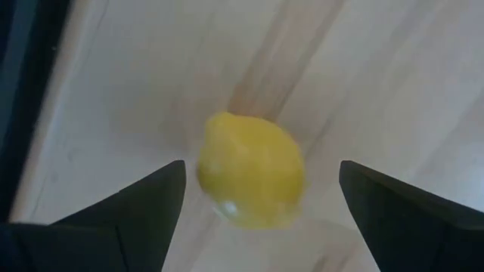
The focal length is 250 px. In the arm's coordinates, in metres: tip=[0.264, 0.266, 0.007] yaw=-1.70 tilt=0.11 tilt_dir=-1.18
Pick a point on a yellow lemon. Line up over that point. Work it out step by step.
Yellow lemon: at (251, 162)
Where the gripper would land: (265, 177)
Offset right in the picture ~ -0.008 m
Offset up in the picture ~ 0.013 m
Picture right, in the arm's axes = (cos(yaw), sin(yaw)) = (cos(-1.70), sin(-1.70)) = (-0.129, -0.992)
Picture up, in the arm's axes = (-sin(yaw), cos(yaw)) = (0.992, -0.129)
Move = offset right * picture right + offset up * picture up = -0.008 * (-0.129, -0.992) + 0.013 * (0.992, -0.129) = (0.014, 0.006) m
Goal = tip + move = (0.264, 0.266) + (0.014, 0.006) = (0.278, 0.272) m
Distance to move = sqrt(0.014**2 + 0.006**2) = 0.015 m
Lined up already (within 0.02 m)? 0.015 < 0.02, so yes
